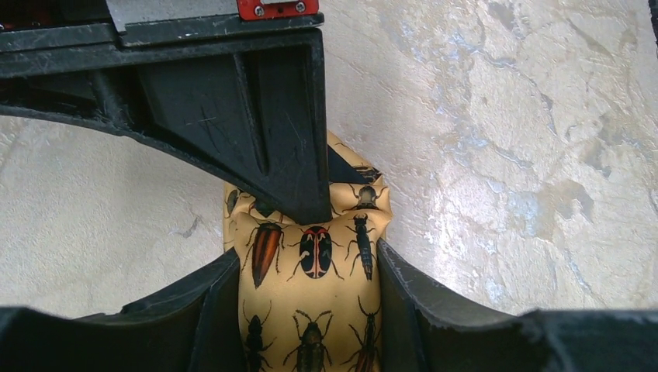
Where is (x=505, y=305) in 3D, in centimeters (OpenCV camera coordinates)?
(8.3, 5.7, 16.0)

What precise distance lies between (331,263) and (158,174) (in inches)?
4.37

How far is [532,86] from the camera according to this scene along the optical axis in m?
0.194

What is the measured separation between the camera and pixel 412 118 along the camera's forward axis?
7.31 inches

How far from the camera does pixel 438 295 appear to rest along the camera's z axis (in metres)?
0.082

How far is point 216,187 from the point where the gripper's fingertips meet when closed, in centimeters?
6.2

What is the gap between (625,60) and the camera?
20.2 cm

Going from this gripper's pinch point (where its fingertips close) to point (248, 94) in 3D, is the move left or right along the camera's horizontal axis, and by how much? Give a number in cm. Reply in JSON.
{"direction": "left", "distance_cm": 1.9}

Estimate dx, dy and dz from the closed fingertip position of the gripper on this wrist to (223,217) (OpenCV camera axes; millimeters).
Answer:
(-44, -10, 9)

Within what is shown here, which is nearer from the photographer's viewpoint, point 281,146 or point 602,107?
point 281,146

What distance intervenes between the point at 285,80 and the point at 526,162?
144 millimetres

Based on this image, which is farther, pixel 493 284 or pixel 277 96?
pixel 493 284

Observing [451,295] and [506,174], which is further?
[506,174]

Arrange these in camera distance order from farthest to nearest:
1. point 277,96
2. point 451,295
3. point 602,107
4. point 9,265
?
point 602,107, point 9,265, point 277,96, point 451,295

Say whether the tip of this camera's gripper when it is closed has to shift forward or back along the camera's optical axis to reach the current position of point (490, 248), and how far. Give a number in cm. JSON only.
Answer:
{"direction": "forward", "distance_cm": 1.9}

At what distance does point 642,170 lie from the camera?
182 mm

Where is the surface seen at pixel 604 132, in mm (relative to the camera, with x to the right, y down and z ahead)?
(153, -31, 187)

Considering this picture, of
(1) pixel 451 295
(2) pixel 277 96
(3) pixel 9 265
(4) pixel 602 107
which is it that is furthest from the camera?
(4) pixel 602 107

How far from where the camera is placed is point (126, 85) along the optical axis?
0.095 metres

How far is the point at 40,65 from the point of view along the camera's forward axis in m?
0.080

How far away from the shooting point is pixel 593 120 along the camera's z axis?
18.9 centimetres

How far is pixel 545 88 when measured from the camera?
19.4 cm

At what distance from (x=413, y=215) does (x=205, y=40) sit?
12.4 cm

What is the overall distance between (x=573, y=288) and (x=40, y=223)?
263 millimetres

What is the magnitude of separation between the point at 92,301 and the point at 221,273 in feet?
0.333

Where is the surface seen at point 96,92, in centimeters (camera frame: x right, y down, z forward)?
(-6.6, -2.6, 9.2)

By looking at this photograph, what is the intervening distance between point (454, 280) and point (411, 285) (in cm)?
8.5
